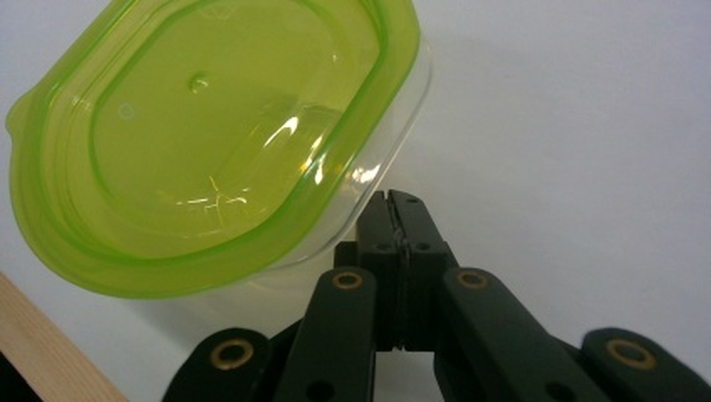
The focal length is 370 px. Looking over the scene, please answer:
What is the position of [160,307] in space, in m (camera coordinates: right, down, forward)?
(-0.083, 0.045, 0.155)

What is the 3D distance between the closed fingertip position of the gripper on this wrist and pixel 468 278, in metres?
0.043

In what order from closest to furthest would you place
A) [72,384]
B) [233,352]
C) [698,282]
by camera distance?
[233,352] < [698,282] < [72,384]

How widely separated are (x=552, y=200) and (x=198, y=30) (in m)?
0.190

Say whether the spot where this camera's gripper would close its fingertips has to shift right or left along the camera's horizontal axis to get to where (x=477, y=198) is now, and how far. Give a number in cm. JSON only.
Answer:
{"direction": "right", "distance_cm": 4.2}

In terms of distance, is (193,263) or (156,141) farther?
(156,141)

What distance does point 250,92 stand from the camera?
17.6 cm

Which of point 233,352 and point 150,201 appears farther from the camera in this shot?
point 150,201

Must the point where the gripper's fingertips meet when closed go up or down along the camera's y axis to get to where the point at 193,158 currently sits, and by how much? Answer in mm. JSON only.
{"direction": "up", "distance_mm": 29}

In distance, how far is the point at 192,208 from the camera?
16.6 cm

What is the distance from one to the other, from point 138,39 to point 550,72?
8.25 inches

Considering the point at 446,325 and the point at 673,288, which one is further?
the point at 673,288

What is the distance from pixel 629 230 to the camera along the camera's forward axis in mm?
139

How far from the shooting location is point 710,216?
0.135 m

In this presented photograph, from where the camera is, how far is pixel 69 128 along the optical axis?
0.596 ft

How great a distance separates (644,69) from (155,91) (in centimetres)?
23.1

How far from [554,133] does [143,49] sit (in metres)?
0.208

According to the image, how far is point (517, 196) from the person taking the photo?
149 mm

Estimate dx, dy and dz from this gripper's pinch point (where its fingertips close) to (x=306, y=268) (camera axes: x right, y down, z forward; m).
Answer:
(-0.028, 0.018, 0.030)

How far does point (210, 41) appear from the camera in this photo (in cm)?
18.7

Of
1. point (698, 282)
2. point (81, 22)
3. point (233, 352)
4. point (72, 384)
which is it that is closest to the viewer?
point (233, 352)

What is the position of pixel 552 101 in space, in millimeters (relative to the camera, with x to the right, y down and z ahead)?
(88, -44, 160)

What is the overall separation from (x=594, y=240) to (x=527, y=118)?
0.058m

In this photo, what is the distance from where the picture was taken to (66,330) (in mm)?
159

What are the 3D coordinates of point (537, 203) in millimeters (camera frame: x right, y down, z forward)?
(74, 1, 147)

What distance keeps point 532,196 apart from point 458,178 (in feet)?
0.099

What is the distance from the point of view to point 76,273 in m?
0.156
